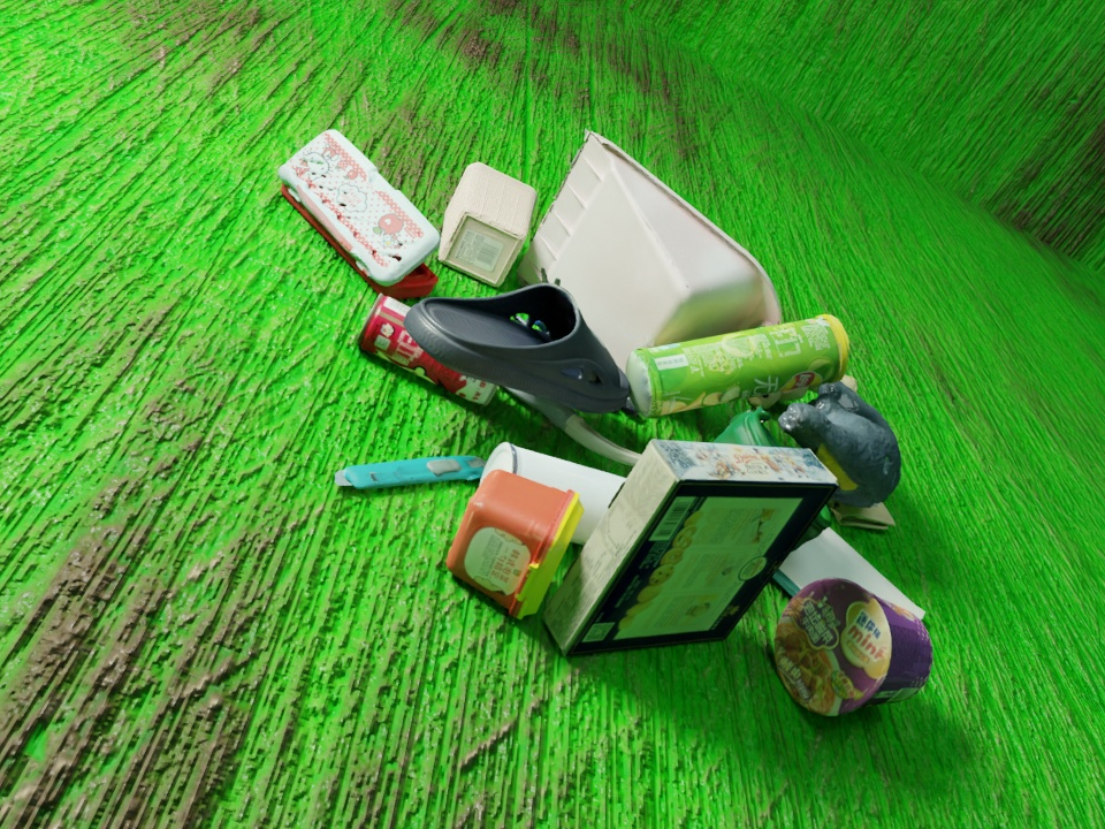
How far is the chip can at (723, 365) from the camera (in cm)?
105.7
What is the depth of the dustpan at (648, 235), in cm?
114.9
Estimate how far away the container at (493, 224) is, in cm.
120.1
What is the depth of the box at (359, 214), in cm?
108.4
